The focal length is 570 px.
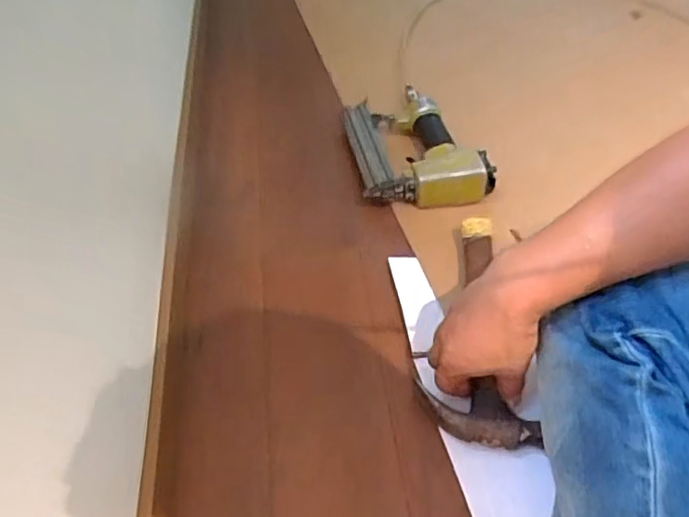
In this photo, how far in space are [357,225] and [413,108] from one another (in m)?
0.221

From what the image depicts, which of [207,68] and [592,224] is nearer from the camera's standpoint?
[592,224]

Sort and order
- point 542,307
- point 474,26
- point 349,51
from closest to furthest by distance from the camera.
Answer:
point 542,307 → point 474,26 → point 349,51

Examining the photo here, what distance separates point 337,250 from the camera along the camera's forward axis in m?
0.734

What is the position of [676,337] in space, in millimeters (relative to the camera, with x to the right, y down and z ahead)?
(244, 58, 417)

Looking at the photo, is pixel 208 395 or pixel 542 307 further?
pixel 208 395

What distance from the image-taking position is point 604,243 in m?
0.423

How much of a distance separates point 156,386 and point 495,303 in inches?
13.03

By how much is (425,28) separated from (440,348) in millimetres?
828

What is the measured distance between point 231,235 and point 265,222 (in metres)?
0.048

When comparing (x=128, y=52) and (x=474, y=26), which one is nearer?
(x=474, y=26)

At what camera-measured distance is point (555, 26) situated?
117.3 centimetres

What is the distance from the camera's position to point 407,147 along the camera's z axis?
2.909 feet

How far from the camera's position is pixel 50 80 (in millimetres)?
1240

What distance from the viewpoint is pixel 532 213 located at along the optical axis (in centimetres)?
78.2

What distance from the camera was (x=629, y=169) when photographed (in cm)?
44.3

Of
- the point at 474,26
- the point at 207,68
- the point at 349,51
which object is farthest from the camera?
the point at 349,51

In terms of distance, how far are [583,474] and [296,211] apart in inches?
18.24

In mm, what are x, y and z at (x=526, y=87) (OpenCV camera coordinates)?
(399, -373, 1241)

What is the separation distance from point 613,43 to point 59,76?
1167 millimetres

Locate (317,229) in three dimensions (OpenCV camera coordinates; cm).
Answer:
(-3.5, -3.8, 74.3)

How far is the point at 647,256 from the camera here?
428mm

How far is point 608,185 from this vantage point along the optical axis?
45.1cm
